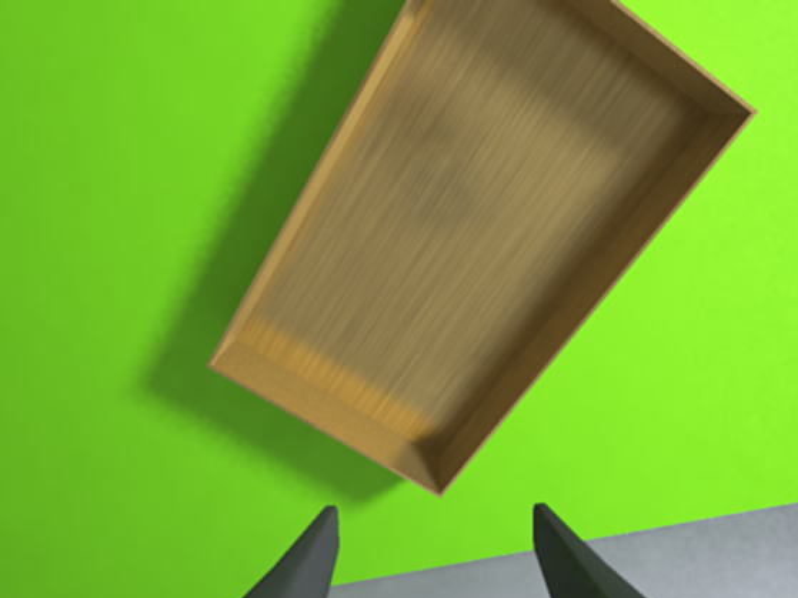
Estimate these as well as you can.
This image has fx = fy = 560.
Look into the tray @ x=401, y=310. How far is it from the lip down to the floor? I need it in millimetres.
42
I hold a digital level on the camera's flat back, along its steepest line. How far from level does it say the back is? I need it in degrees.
18
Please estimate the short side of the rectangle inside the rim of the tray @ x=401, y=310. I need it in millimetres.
161
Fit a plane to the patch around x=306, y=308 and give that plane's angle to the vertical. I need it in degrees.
90
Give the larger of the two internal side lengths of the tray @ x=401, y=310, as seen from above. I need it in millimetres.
265
